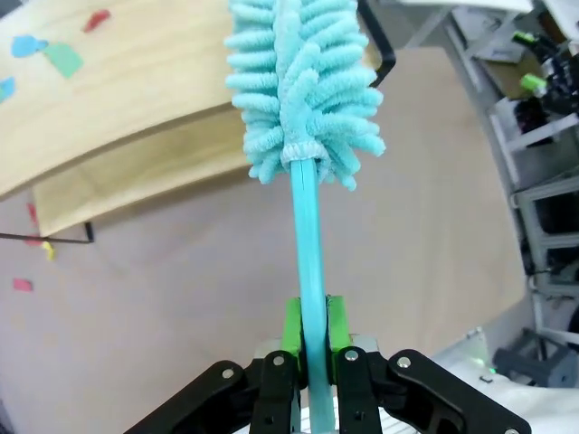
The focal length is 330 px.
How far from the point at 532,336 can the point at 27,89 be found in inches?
92.63

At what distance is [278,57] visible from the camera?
0.368 feet

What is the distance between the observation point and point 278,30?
0.11 m

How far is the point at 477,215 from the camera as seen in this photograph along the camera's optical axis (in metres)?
0.59

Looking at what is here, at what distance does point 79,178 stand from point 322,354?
1.256 feet

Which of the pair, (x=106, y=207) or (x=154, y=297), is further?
(x=154, y=297)

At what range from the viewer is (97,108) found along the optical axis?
0.19m

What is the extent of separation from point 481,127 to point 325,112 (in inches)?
26.07

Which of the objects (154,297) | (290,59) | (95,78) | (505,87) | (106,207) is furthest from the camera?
(505,87)

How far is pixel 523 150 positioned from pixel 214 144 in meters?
2.04

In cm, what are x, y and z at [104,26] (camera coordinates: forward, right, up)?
(19.5, -14.7, 15.4)

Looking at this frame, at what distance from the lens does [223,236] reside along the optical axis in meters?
0.53

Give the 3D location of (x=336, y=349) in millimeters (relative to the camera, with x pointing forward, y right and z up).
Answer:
(108, 15, -44)

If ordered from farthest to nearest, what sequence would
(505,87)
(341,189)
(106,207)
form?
1. (505,87)
2. (341,189)
3. (106,207)

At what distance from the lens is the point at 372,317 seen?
1.800 feet

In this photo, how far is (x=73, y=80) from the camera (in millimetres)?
188

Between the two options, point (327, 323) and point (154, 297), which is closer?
point (327, 323)

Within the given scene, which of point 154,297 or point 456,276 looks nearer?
point 154,297

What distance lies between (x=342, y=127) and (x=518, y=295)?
70.8 cm

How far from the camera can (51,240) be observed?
485 mm

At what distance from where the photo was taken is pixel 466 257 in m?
0.58

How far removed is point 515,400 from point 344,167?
60.4cm

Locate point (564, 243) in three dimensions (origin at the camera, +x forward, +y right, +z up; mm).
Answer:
(1388, 1528, -116)
